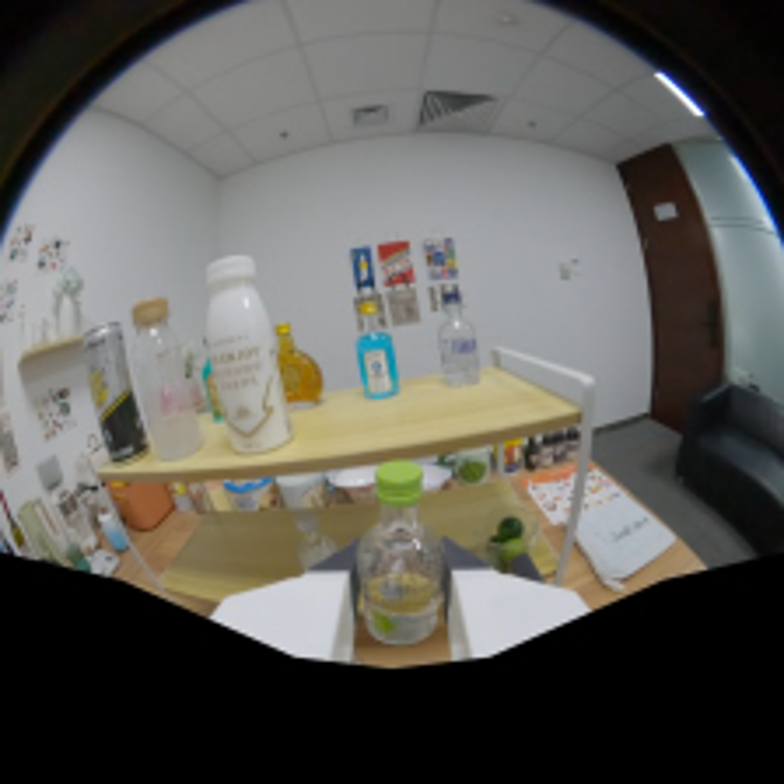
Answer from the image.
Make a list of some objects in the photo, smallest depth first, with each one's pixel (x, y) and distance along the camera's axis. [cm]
white bottle: [239, 334]; 18.9 cm
clear bottle with cork: [173, 428]; 20.9 cm
green lime: [512, 547]; 23.1 cm
green lime: [509, 530]; 25.4 cm
clear glass liquor bottle: [456, 341]; 29.5 cm
blue bottle: [376, 351]; 29.6 cm
amber glass bottle: [299, 376]; 31.0 cm

